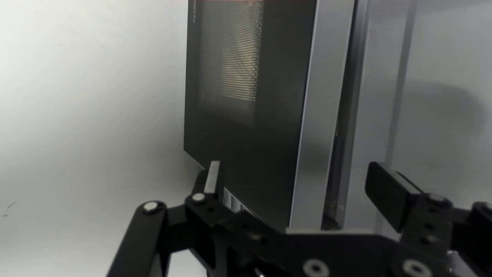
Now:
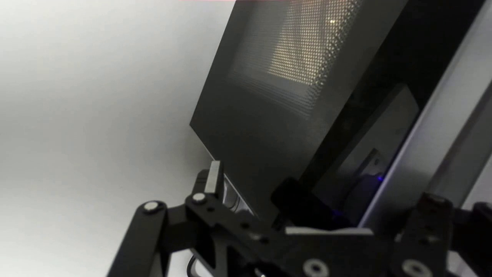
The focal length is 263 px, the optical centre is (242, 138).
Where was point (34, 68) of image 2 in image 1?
[29, 140]
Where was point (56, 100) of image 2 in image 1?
[53, 160]
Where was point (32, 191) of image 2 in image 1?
[53, 241]
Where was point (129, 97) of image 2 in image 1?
[112, 140]
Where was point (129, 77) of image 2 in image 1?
[108, 125]
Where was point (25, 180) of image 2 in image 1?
[45, 233]
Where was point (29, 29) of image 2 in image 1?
[17, 111]
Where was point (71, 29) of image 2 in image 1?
[50, 100]
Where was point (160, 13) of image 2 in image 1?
[119, 66]
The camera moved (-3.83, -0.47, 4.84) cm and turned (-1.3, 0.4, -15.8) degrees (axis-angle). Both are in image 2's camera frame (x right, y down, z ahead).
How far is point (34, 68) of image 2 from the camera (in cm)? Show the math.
Match in image 1: (29, 140)
Lens distortion: small
Without the rotation = (29, 140) rotated by (1.3, -0.4, 15.8) degrees = (34, 75)
Parallax in y = 75 − 68 = 7 px, too small to triangulate
Depth ≈ 24.7 cm
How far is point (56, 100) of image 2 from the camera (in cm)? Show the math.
Match in image 1: (53, 160)
Lens distortion: small
Without the rotation = (53, 160) rotated by (1.3, -0.4, 15.8) degrees = (52, 101)
Parallax in x = 52 − 56 = -4 px, too small to triangulate
Depth ≈ 26.2 cm
